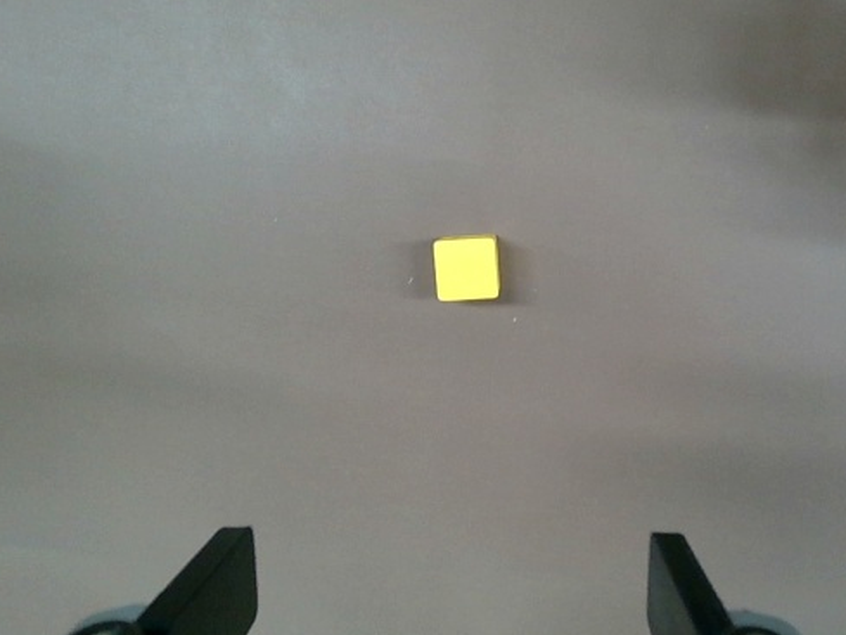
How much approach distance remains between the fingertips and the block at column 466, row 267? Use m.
~0.389m
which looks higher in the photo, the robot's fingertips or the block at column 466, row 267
the block at column 466, row 267
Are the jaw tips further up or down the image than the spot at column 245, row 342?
down
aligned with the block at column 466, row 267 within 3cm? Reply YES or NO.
NO
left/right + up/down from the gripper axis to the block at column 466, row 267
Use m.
left: 0.015m, then up: 0.046m
